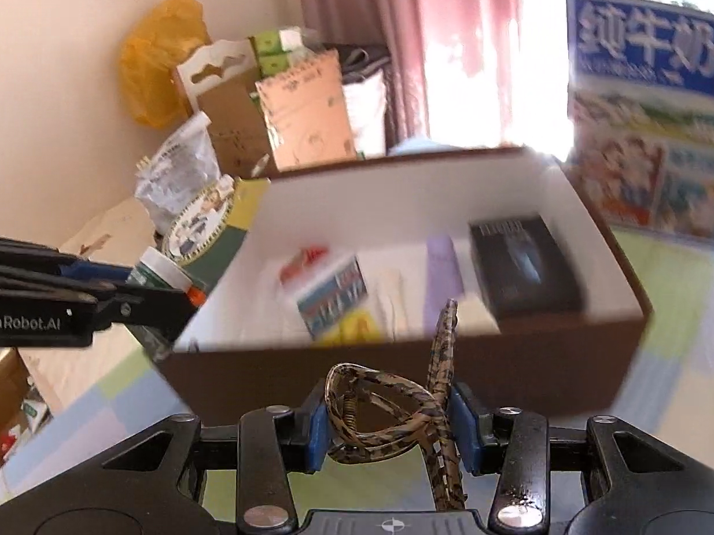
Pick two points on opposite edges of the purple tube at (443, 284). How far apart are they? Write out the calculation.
Real span ≈ 3.7 cm
Endpoints: (425, 283), (462, 286)
Span in the image = sqrt((462 - 425)^2 + (286 - 283)^2) = 37 px
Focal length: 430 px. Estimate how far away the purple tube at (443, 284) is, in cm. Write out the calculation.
Depth = focal length * real span / span in the image = 430 * 3.7 / 37 = 43.0 cm
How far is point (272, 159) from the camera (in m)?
1.137
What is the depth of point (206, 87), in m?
1.245
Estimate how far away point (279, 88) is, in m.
1.076
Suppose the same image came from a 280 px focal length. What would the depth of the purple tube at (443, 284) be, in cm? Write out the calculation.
Depth = focal length * real span / span in the image = 280 * 3.7 / 37 = 28.0 cm
